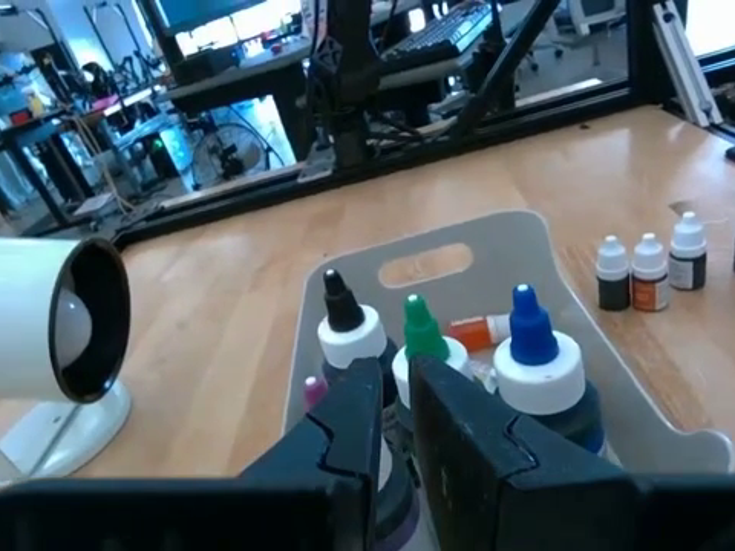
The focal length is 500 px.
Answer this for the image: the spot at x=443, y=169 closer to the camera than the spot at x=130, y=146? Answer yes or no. yes
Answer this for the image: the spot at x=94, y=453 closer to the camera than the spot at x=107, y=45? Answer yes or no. yes
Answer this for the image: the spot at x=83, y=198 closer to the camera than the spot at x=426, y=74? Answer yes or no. no
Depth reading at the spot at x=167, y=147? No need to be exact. 3.9m
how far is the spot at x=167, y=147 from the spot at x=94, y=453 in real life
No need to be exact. 4.0m
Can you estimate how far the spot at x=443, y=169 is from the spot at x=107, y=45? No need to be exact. 4.5m
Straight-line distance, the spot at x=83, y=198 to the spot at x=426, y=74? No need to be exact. 3.6m
